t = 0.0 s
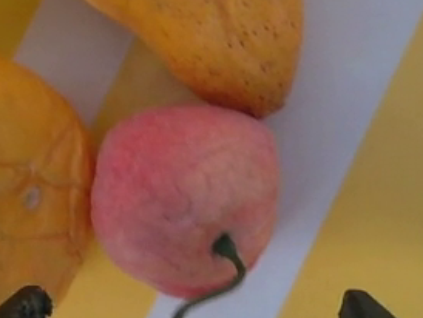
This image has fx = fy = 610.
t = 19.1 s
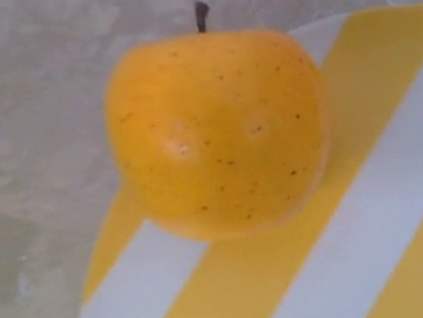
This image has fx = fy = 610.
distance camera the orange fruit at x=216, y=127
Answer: Maybe 180 mm.
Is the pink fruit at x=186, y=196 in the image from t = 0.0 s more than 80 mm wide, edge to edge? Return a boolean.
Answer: False
